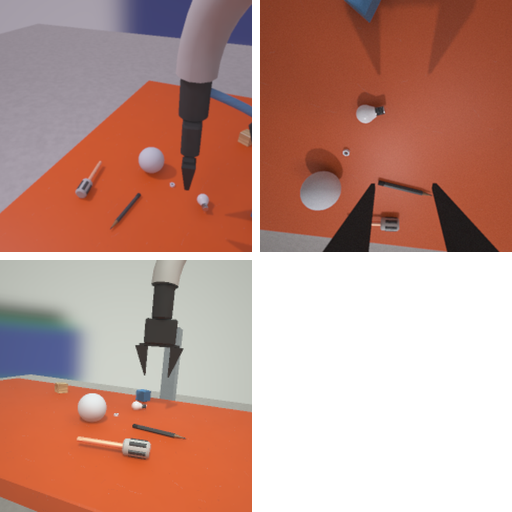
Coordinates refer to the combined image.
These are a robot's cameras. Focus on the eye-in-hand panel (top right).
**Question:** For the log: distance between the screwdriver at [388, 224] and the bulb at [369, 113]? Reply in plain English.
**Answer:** The vector from the screwdriver at [388, 224] to the bulb at [369, 113] has a length of 248 mm.

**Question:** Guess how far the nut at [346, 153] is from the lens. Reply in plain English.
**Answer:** Seen from the camera, the nut at [346, 153] lies at a depth of 232 mm.

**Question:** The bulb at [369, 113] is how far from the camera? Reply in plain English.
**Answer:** The depth of the bulb at [369, 113] is 183 mm.

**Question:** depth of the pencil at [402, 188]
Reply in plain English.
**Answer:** From where the picture was taken, the pencil at [402, 188] is about 252 mm away.

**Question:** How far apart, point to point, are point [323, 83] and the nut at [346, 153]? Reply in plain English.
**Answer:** The distance separating point [323, 83] and the nut at [346, 153] is roughly 108 mm.

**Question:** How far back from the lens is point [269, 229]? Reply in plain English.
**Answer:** From where the picture was taken, point [269, 229] is about 342 mm away.

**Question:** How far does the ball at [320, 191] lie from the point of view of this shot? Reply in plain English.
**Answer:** Along the camera's viewing axis, the ball at [320, 191] is 203 mm out.

